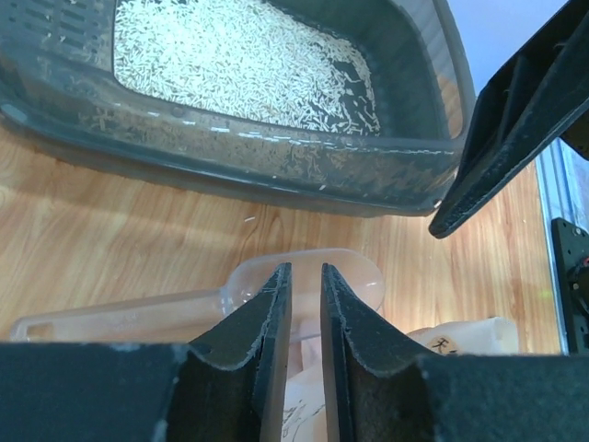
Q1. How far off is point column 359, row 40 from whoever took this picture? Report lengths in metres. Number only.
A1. 0.450

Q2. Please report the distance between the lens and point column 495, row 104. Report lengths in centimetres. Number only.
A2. 17.2

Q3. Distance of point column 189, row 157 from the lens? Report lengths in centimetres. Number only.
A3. 24.0

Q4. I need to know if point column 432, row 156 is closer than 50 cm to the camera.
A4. Yes.

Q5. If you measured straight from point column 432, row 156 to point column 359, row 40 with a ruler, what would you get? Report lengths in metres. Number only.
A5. 0.237

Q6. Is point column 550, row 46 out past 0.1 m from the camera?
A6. Yes.

